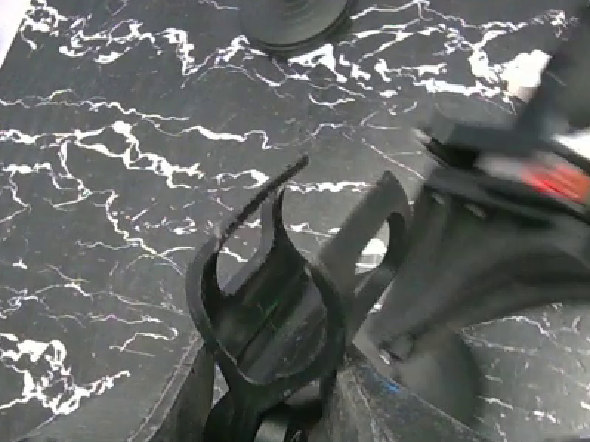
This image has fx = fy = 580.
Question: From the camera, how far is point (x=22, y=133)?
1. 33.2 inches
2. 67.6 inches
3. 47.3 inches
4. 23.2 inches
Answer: 4

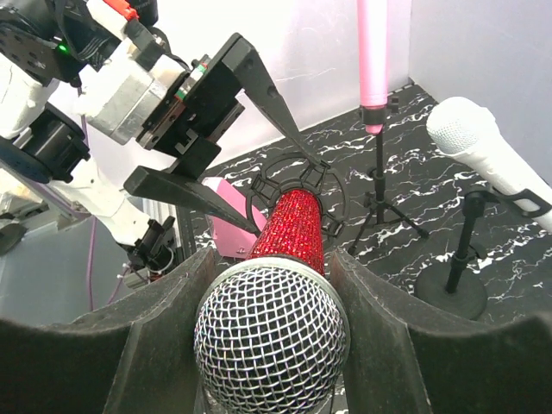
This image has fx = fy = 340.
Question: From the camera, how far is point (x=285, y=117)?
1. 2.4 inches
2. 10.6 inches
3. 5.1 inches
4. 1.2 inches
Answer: 2

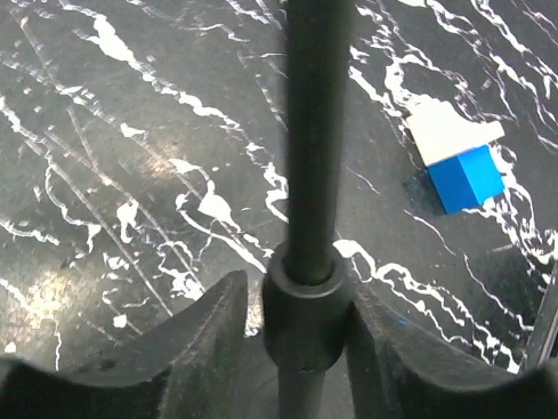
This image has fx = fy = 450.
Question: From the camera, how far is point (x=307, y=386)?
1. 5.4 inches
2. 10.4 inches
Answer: 1

